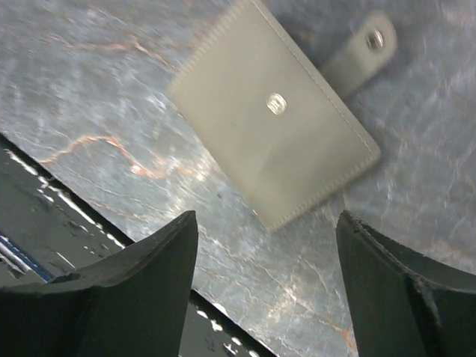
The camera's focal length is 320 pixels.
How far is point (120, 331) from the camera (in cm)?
7.1
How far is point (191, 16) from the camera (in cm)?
19.9
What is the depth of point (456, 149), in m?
0.18
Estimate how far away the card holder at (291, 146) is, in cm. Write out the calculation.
True size ≈ 10.5 cm
Opposite edges: (207, 35), (327, 195)
Size in the image = √((327 − 207)² + (195 − 35)²) = 200 px
Distance from the camera = focal length × true size ÷ size in the image = 320 × 10.5 ÷ 200 = 16.8 cm
